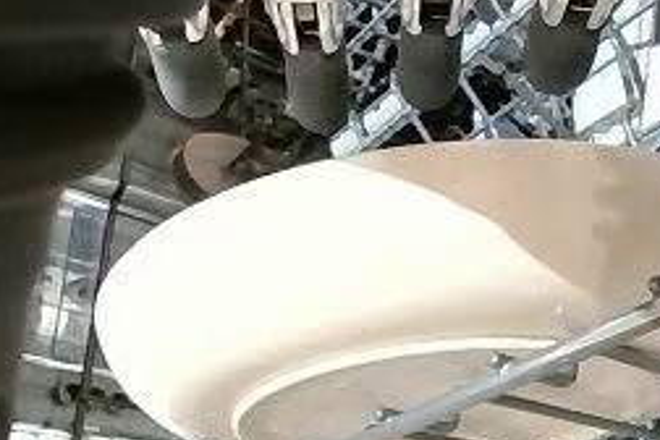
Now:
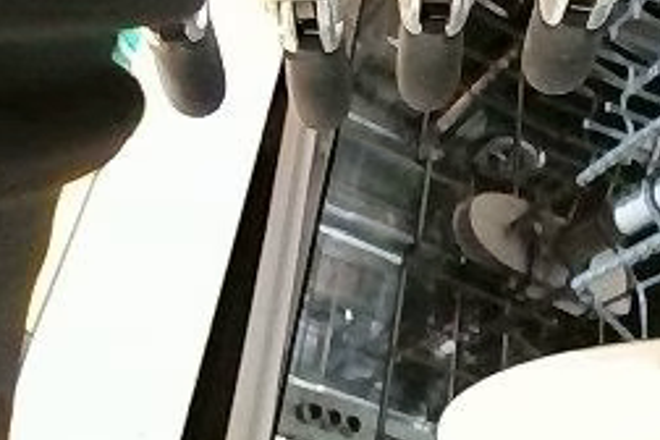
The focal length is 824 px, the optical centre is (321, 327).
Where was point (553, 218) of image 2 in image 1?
[274, 156]
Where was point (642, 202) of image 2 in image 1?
[354, 132]
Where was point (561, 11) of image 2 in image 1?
on the gripper
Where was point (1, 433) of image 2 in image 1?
on the gripper
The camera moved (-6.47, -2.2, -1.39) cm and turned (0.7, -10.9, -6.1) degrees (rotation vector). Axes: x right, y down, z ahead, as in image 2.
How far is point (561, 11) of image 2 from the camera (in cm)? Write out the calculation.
Same point in image 1: it moves with the camera, so can't triangulate
Depth by eye ≈ 16.0 cm
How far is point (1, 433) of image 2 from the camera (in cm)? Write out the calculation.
Same point in image 1: it moves with the camera, so can't triangulate
Depth by eye ≈ 7.1 cm
